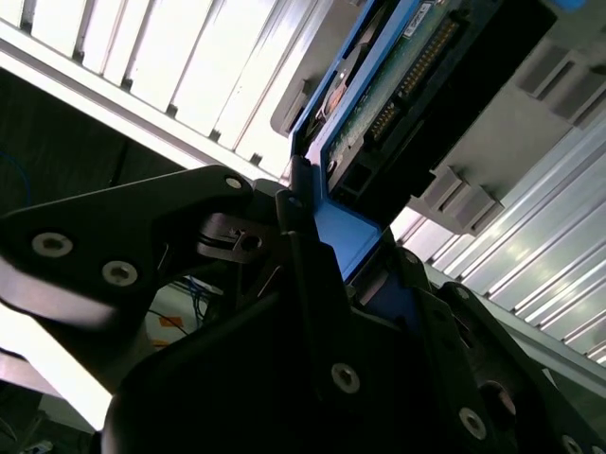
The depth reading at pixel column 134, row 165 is 1236 millimetres.
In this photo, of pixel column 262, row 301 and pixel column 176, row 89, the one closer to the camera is pixel column 262, row 301.
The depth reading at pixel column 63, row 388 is 68 millimetres.
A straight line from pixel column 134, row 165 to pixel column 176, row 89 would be 1042 millimetres long.
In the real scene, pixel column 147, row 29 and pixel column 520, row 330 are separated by 471 millimetres, point to point.
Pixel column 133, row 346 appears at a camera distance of 70 millimetres.
